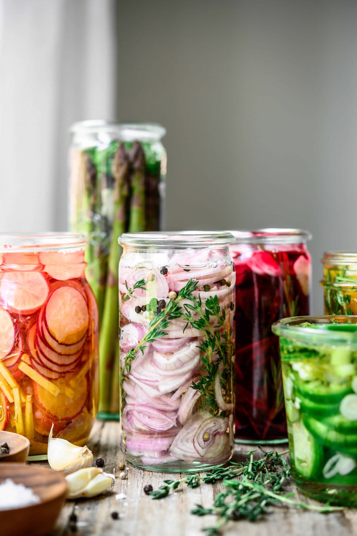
depth check: the green asparagus spear at pixel (112, 280) beyond the sliced radish at pixel (66, 315)? Yes or no?
Yes
What's the camera's distance to the peeled garlic clove at pixel (67, 455) (centimetres)? Number only.
48.1
Of the glass jar at pixel (111, 213) and the thyme sprig at pixel (162, 322), which has the smaller depth?
thyme sprig
Which lies at the greater depth: point (99, 27) or point (130, 314)?
point (99, 27)
Point (85, 95): less than 51 centimeters from camera? Yes or no?
No
Any idea how far the sliced radish at pixel (66, 315) is from the thyme sprig at pixel (162, 322) (centimetres)? Number only.
6.6
Estimate the distance from the camera to point (13, 180). (Unit: centimetres) Number only.
71.6
